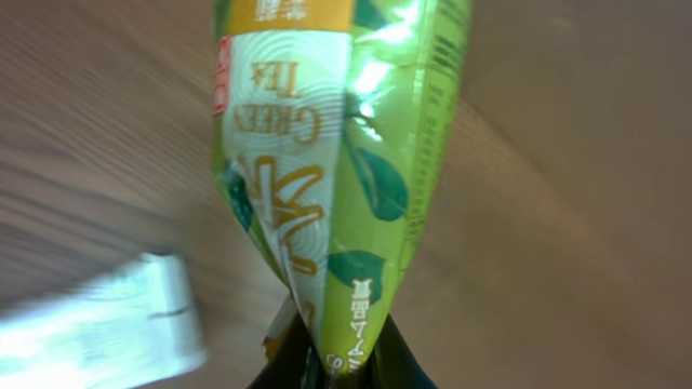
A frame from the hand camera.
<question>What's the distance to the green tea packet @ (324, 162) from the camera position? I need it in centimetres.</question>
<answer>6.1 centimetres</answer>
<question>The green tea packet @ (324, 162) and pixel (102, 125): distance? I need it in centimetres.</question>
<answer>24.7 centimetres</answer>
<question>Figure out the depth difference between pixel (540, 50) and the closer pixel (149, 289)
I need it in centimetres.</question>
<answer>10.5 centimetres</answer>
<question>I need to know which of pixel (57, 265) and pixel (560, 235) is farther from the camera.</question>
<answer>pixel (560, 235)</answer>
